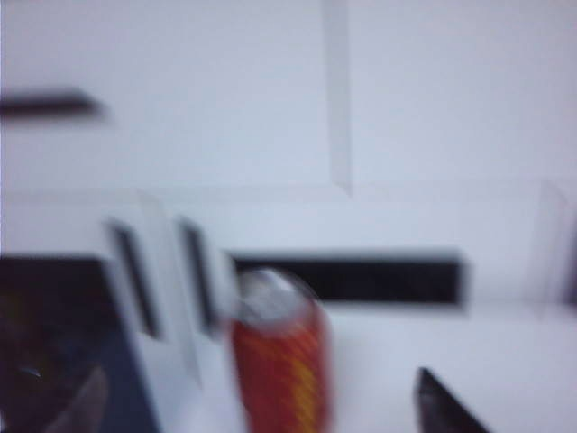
what's the real distance point <167, 238> to point <405, 16> -> Around 316 mm.
How far away from the viewer does point <3, 391> sit? -> Around 659 mm.
Can you tell how far point <405, 16> is from the camera? -> Around 333 mm.
Depth of point <471, 99> from the viewer? -> Around 356 mm.
Estimate the distance from the camera to point <461, 133>. -> Around 369 mm.
What's the range from the camera to point <517, 318>? -> Around 396 mm.
the depth at point <167, 238>? -> Around 447 mm.
